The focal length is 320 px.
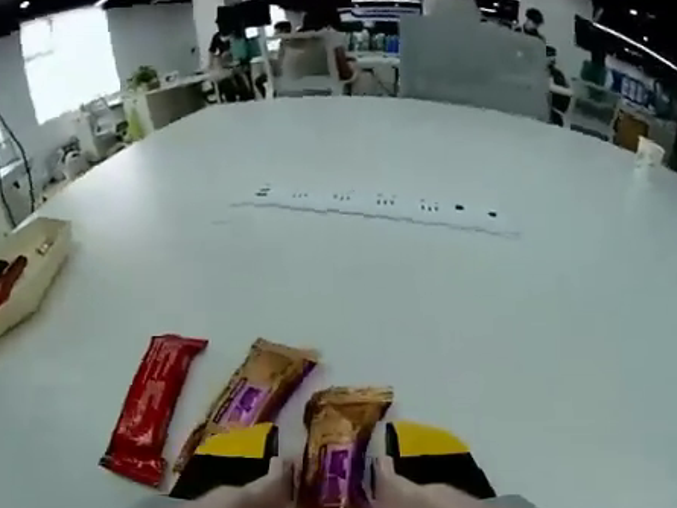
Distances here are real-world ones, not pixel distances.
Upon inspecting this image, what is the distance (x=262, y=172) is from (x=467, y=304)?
289 millimetres

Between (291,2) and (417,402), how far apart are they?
271.9 centimetres

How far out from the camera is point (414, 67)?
752 millimetres

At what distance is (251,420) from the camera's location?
12.2 centimetres

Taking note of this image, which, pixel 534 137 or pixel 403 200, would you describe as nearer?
pixel 403 200

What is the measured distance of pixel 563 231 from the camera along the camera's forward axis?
0.863 ft

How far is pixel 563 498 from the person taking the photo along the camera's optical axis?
9.0 centimetres

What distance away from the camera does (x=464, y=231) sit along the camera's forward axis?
26.1 centimetres

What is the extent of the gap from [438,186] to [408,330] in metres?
0.204

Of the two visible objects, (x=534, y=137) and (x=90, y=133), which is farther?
(x=90, y=133)

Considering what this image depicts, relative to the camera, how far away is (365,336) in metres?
0.179

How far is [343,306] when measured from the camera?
199 mm

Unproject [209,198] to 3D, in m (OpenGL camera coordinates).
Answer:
(-0.142, 0.063, -0.332)

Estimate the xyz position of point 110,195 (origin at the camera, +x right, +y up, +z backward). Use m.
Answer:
(-0.334, 0.092, -0.381)

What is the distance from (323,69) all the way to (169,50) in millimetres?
4880

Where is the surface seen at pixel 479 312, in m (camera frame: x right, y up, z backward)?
(0.091, -0.037, -0.190)

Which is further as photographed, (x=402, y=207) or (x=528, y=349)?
(x=402, y=207)

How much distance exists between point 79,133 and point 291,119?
4.476m

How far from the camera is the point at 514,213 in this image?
0.943 feet

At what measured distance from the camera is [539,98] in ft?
2.317

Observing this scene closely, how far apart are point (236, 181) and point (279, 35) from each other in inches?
68.22

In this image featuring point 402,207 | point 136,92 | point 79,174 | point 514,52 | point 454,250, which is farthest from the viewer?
point 79,174

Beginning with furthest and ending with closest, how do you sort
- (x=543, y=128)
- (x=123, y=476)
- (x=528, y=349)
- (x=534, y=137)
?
(x=543, y=128) > (x=534, y=137) > (x=528, y=349) > (x=123, y=476)
